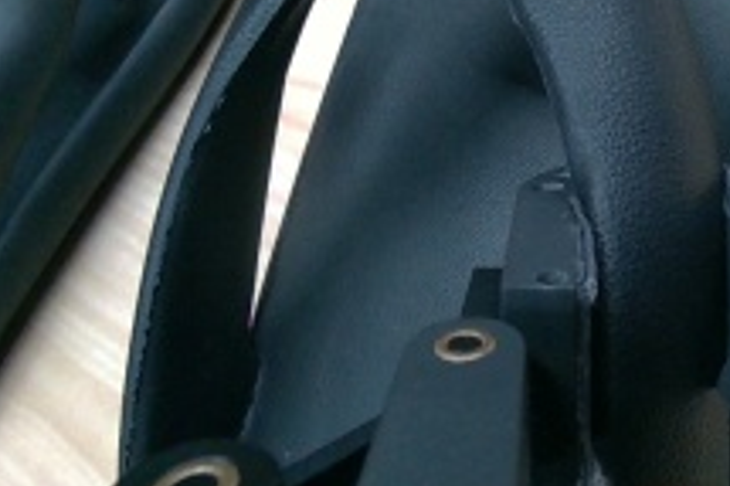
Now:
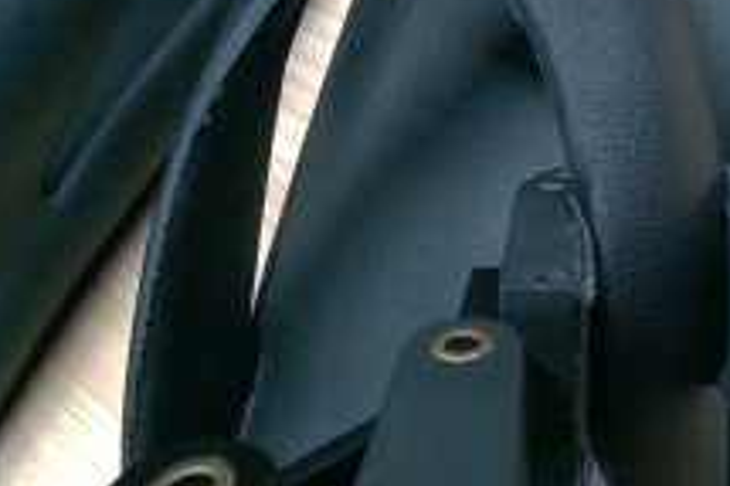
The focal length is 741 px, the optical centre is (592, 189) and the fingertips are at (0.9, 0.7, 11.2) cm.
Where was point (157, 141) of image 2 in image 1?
[66, 213]
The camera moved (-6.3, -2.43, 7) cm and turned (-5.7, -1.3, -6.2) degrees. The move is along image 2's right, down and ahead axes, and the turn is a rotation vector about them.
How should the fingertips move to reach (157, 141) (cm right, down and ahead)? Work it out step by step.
In image 1: (66, 213)
Lens distortion: too large to triangulate
Estimated depth ≈ 18.1 cm
Right of the camera = (x − centre x) × depth ÷ focal length = (157 − 592) × 18.1 ÷ 741 = -10.6 cm
Down from the camera = (y − centre y) × depth ÷ focal length = (141 − 189) × 18.1 ÷ 741 = -1.2 cm
Offset = (right, down, depth) − fingertips = (-10.6, -1.2, 18.1) − (0.9, 0.7, 11.2) = (-11.5, -1.9, 6.9) cm
Is that point where the fingertips would close? no
